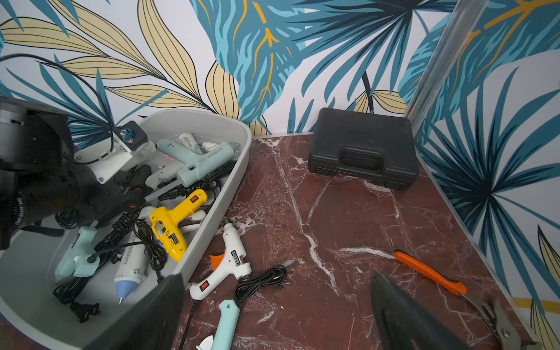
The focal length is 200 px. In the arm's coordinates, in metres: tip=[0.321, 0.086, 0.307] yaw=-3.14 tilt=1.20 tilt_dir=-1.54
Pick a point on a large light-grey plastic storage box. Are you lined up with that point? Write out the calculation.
Large light-grey plastic storage box: pixel (45, 320)
Where the gripper would land if lowered vertically: (288, 338)
Offset right in the image: about -0.363 m
Offset up in the image: about 0.015 m
Image right, in the arm's axes = (cos(yaw), sin(yaw)) = (cos(-3.14), sin(-3.14)) = (-1.000, -0.002)
Image up, in the arm's axes = (-sin(yaw), cos(yaw)) = (0.002, -1.000)
Move = offset right * image right + offset up * image up = -0.363 * (-1.000, -0.002) + 0.015 * (0.002, -1.000) = (0.363, -0.014) m
New position = tip + move = (0.321, 0.086) + (0.363, -0.014) = (0.684, 0.072) m
Distance to move = sqrt(0.363^2 + (-0.014)^2) = 0.363 m
Lined up (within 0.02 m)? 0.363 >= 0.02, so no
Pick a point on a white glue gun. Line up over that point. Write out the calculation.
White glue gun: pixel (228, 264)
Where the gripper would land if lowered vertically: (288, 338)
Offset right in the image: about -0.108 m
Offset up in the image: about 0.099 m
Image right, in the arm's axes = (cos(yaw), sin(yaw)) = (cos(-3.14), sin(-3.14)) = (-1.000, -0.002)
Image up, in the arm's axes = (-sin(yaw), cos(yaw)) = (0.002, -1.000)
Move = offset right * image right + offset up * image up = -0.108 * (-1.000, -0.002) + 0.099 * (0.002, -1.000) = (0.108, -0.099) m
New position = tip + move = (0.321, 0.086) + (0.108, -0.099) = (0.429, -0.013) m
Distance to move = sqrt(0.108^2 + (-0.099)^2) = 0.147 m
Lined up to begin with (within 0.02 m)? 0.147 >= 0.02, so no
